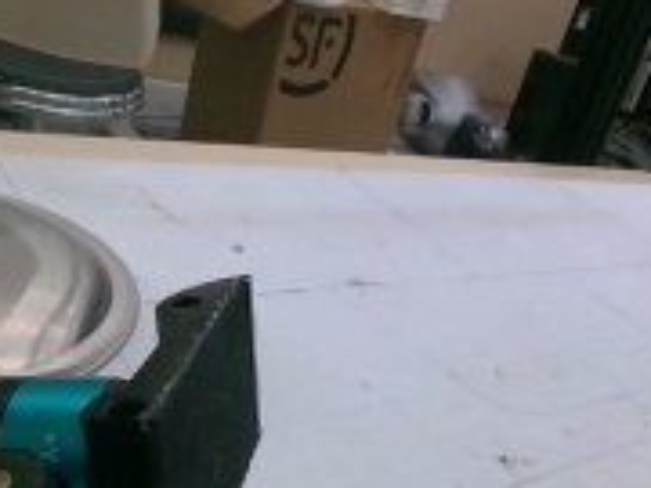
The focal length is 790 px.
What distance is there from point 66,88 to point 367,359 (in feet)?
3.238

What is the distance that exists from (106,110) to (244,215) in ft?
2.901

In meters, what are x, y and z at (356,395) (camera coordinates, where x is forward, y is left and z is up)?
(0.281, -0.012, -0.055)

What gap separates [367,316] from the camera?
1.101 feet

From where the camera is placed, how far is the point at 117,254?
0.328 metres

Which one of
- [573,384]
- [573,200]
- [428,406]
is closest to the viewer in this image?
[428,406]

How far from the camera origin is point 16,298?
0.879ft

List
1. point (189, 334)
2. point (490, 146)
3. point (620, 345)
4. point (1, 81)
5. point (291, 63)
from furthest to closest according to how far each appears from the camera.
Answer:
point (490, 146)
point (291, 63)
point (1, 81)
point (620, 345)
point (189, 334)

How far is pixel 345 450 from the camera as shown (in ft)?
0.828

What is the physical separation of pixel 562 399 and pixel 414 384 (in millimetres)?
68

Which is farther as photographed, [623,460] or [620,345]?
[620,345]

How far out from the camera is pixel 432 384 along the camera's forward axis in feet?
0.985

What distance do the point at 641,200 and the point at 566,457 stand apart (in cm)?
41.6

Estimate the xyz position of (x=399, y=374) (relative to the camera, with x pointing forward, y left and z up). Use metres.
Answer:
(0.301, -0.029, -0.051)

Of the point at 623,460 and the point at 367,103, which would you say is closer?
the point at 623,460

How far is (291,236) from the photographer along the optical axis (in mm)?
387

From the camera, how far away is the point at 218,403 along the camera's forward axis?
0.295 feet

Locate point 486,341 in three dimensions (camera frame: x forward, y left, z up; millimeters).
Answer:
(344, -72, -44)

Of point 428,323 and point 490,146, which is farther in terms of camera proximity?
point 490,146

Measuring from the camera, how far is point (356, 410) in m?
0.273

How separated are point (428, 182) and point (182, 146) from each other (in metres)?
0.162

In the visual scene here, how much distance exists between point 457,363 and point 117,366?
0.136 meters

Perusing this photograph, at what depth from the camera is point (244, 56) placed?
1.867 meters
